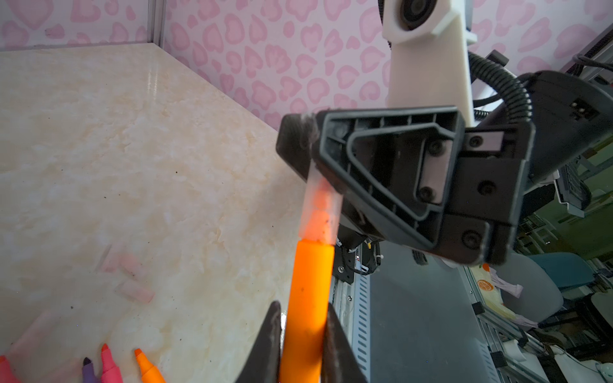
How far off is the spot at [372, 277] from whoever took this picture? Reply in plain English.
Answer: Its depth is about 50.2 cm.
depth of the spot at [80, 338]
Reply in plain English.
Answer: 22.9 cm.
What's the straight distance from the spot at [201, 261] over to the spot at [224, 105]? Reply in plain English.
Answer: Best guess: 46.5 cm.
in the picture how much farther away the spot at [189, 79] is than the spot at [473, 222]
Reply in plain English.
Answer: Roughly 54.1 cm.
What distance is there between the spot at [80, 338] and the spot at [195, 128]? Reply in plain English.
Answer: Close to 41.3 cm.
